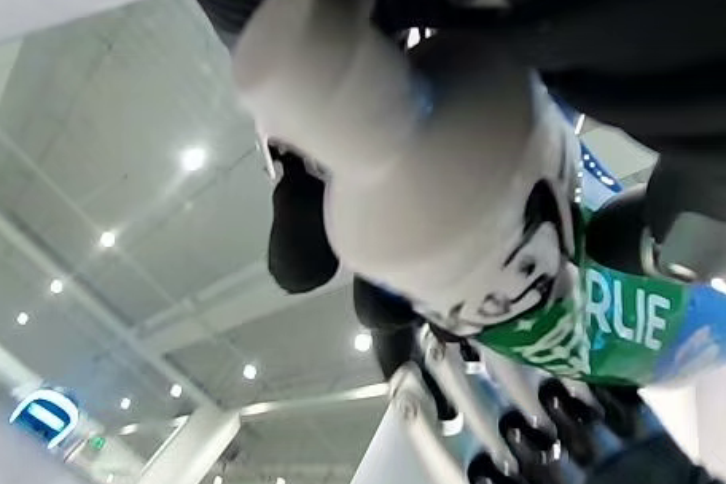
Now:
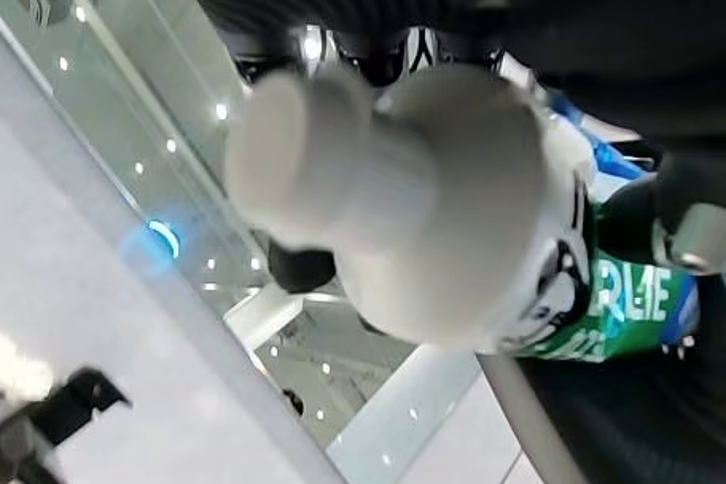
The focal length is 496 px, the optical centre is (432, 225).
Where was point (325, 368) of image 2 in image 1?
[279, 483]
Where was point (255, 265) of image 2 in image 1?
[177, 391]
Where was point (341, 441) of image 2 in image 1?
out of view
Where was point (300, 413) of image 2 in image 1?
out of view
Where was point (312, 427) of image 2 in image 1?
out of view
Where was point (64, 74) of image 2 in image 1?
out of view
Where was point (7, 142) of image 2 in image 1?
out of view
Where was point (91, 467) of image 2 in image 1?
out of view
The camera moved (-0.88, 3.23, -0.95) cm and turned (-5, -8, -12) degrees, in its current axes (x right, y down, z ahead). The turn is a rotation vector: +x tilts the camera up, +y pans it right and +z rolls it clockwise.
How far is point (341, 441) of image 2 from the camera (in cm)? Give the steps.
Same point in image 1: out of view, so can't triangulate
Depth by eye ≈ 64.1 cm
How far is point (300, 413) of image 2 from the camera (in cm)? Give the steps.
Same point in image 1: out of view, so can't triangulate
Depth by eye ≈ 60.8 cm
